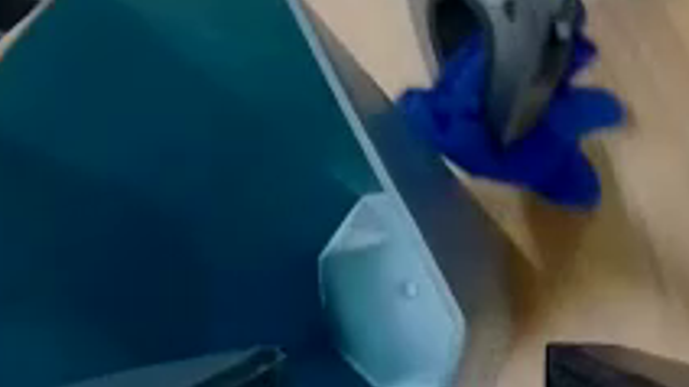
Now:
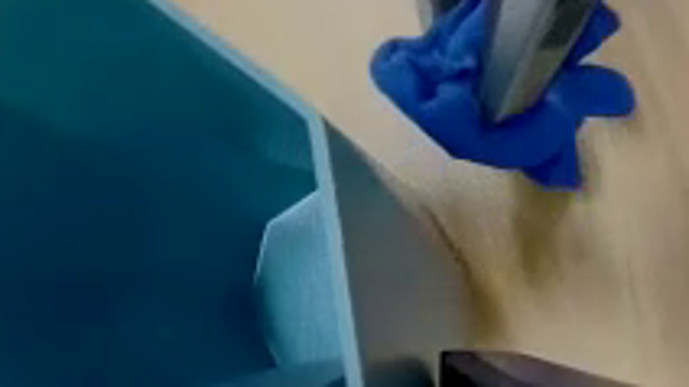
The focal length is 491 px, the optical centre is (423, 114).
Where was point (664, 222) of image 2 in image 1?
[674, 195]
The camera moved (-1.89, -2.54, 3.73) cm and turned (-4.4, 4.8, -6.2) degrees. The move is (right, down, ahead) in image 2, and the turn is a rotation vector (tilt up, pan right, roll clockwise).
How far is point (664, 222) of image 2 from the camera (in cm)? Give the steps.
Same point in image 1: (674, 195)
Lens distortion: too large to triangulate
Estimated depth: about 32.9 cm
